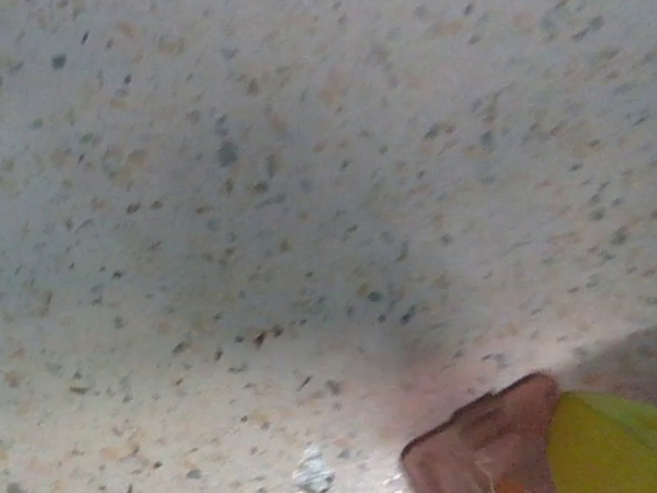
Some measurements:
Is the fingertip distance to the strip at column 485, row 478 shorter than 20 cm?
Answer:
Yes
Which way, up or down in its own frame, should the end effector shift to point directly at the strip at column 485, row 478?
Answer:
Down
